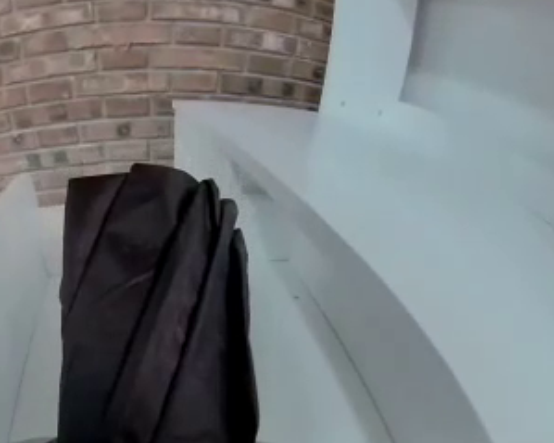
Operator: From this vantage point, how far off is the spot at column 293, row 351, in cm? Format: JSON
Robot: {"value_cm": 23.2}
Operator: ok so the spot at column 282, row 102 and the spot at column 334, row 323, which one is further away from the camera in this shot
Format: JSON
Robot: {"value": "spot at column 282, row 102"}
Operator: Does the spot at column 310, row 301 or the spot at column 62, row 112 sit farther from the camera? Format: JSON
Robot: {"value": "spot at column 62, row 112"}
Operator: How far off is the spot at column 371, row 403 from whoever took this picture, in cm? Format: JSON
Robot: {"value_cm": 20.6}
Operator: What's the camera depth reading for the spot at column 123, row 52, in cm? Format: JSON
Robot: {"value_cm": 58.4}
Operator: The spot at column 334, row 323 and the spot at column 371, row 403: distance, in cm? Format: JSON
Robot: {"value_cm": 8.0}
